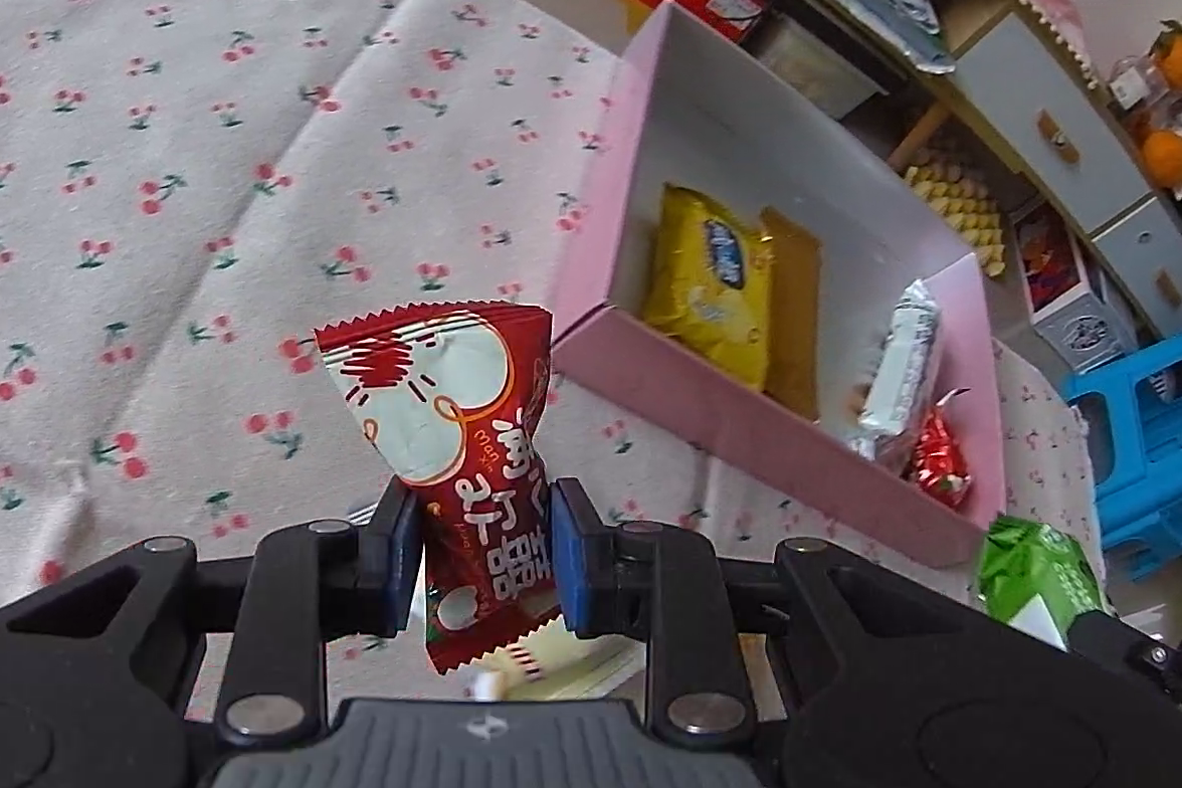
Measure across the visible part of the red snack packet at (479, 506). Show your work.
Real size ≈ 6.9 cm
Opposite edges: (426, 303), (516, 644)
Size in pixels = √((516 − 426)² + (644 − 303)²) = 353 px
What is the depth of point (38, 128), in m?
0.222
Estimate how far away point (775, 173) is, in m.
0.381
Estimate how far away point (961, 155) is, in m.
1.206
